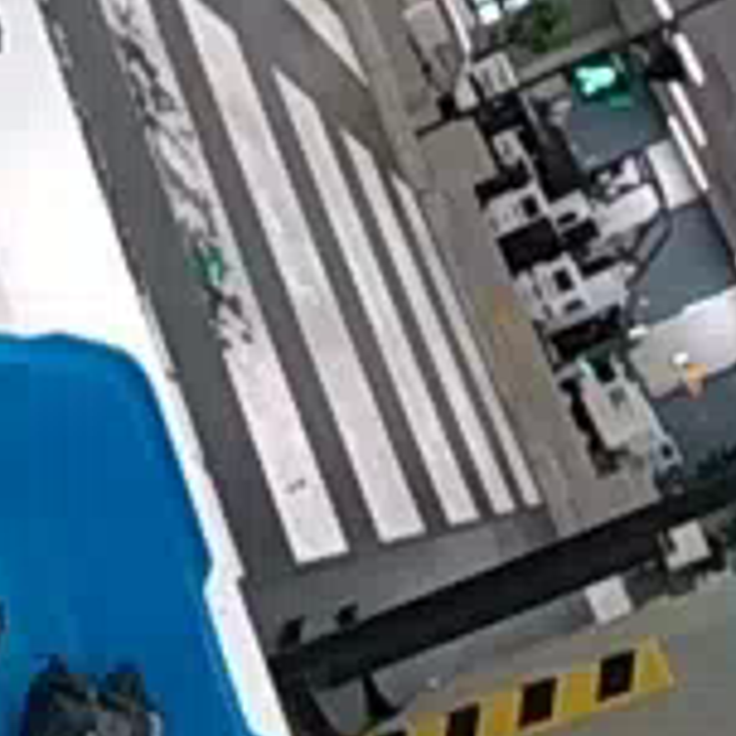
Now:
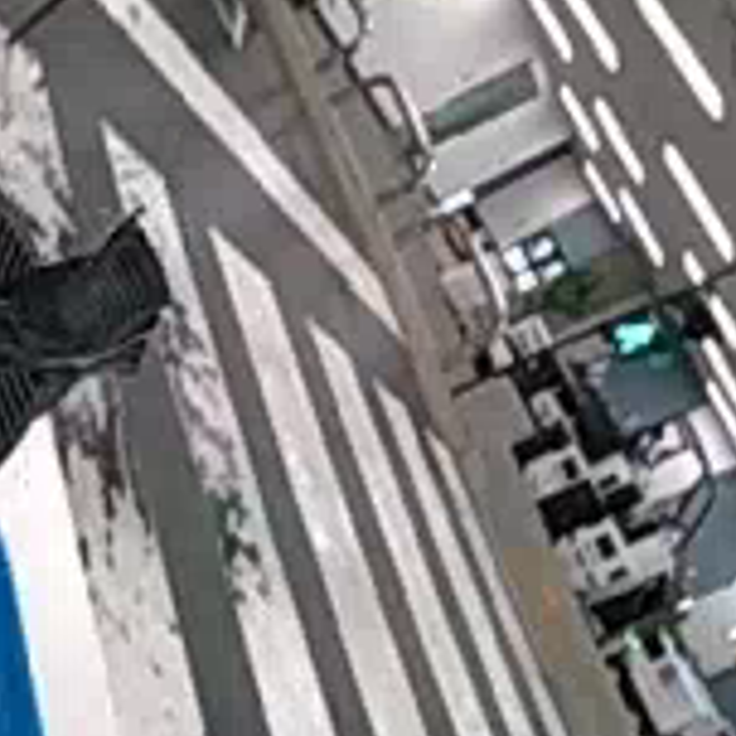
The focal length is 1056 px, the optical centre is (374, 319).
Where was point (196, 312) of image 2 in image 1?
[166, 71]
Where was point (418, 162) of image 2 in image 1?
out of view
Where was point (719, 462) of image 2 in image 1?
[675, 195]
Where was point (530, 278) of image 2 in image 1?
[493, 10]
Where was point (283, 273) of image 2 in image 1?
[245, 21]
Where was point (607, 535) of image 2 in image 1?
[564, 269]
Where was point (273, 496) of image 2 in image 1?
[248, 244]
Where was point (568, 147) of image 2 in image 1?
out of view
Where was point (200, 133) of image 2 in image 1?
out of view
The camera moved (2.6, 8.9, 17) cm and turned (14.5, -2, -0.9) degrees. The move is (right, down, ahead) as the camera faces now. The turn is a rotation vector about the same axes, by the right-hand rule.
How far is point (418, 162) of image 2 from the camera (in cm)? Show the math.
Same point in image 1: out of view, so can't triangulate
Depth by eye ~ 802.8 cm
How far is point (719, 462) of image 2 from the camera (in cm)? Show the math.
Same point in image 1: (675, 195)
Lens distortion: small
Corrected for the turn = (675, 195) rotated by (-14.5, 2, 0.9) degrees = (716, 469)
Shift in y = 469 - 462 = 7 px, too small to triangulate
Depth by eye ~ 973.7 cm
